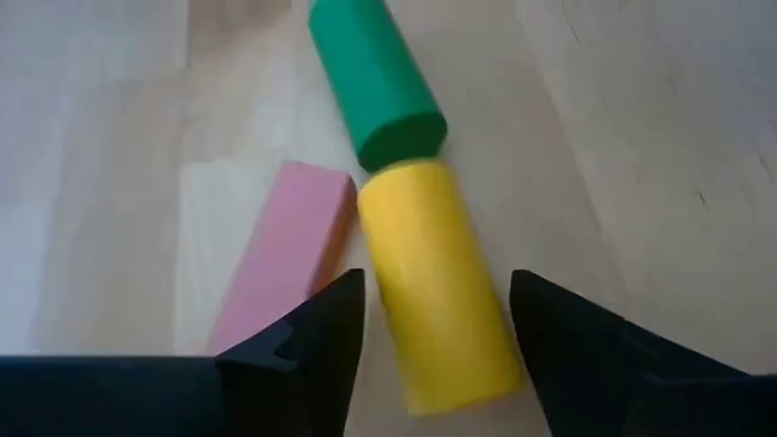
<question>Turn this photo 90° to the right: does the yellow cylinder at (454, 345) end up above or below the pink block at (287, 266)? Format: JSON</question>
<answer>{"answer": "below"}</answer>
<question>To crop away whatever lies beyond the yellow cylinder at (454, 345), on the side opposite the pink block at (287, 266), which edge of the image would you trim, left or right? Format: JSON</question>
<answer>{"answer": "right"}</answer>
